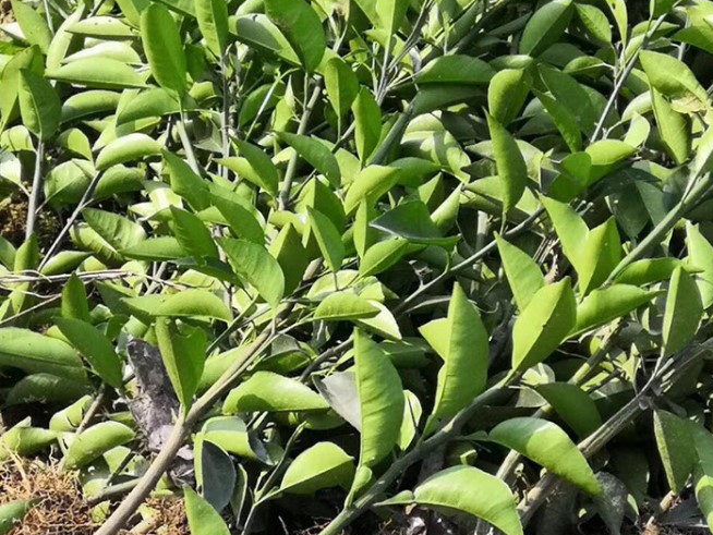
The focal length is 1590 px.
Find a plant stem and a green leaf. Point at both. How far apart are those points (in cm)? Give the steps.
Plant stem: at (143, 485), depth ≈ 86.2 cm
Green leaf: at (376, 400), depth ≈ 82.9 cm
Offset in the image plane ≈ 13.6 cm
Depth offset = 86.2 - 82.9 = 3.3 cm
Straight-line distance = sqrt(offset in the image plane^2 + depth offset^2) = sqrt(13.6^2 + 3.3^2) = 14.0 cm
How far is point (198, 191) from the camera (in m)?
0.922
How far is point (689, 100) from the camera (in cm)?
95.5
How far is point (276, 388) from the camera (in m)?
0.883
